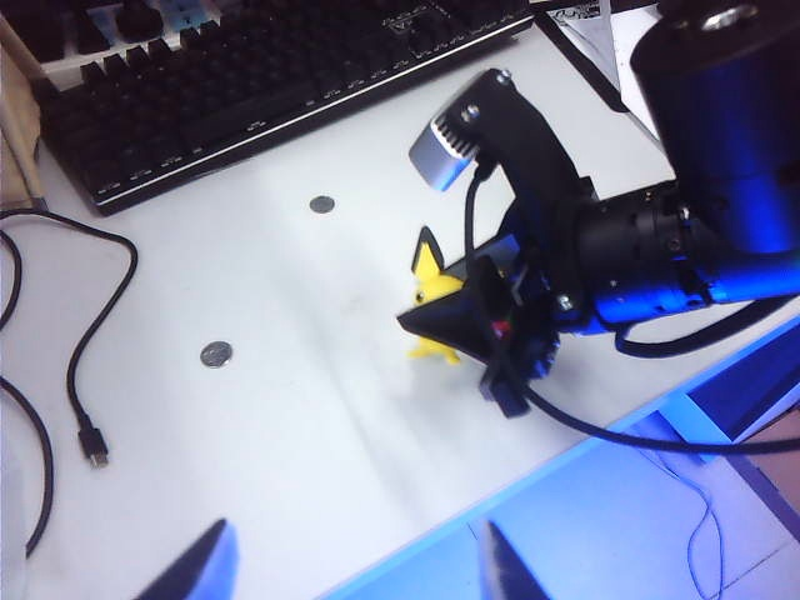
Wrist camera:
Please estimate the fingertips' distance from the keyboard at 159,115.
Around 16 in.

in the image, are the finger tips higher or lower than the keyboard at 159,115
Lower.

